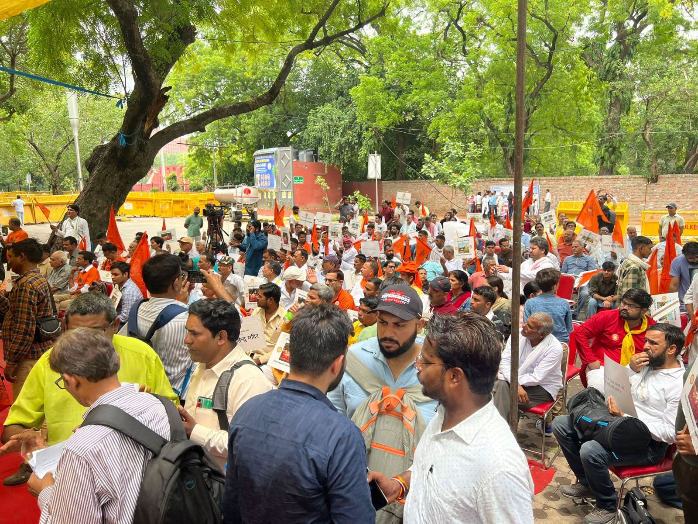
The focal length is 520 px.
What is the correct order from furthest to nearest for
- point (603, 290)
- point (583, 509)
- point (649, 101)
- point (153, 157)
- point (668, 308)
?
point (649, 101) → point (153, 157) → point (603, 290) → point (668, 308) → point (583, 509)

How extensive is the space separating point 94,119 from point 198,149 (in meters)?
9.01

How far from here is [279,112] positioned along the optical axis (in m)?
34.7

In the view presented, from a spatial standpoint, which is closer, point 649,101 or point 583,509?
point 583,509

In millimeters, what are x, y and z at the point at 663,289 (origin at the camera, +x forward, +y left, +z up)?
(7281, -4448, -392)

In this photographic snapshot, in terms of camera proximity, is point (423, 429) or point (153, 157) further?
point (153, 157)

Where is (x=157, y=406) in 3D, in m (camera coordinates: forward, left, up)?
(2.15, 0.80, -0.60)

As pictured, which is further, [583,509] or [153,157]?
[153,157]

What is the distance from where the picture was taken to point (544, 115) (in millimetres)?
26391

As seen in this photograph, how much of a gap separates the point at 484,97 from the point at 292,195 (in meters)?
13.0

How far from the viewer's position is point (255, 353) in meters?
4.94

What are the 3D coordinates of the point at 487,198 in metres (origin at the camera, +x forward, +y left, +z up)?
(26.55, -7.16, 3.29)

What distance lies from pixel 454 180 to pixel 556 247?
1619 centimetres

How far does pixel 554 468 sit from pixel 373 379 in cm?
275

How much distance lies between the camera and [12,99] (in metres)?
16.3

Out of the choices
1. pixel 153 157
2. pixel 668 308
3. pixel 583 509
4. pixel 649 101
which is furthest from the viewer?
pixel 649 101

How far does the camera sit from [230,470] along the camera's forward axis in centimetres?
197

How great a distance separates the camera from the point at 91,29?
10.3 m

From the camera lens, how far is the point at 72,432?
2.81 meters

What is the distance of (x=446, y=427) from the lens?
6.51ft

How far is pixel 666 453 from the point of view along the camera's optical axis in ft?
11.9

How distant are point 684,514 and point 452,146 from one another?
24041 mm

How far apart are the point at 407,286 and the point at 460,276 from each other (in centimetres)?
291
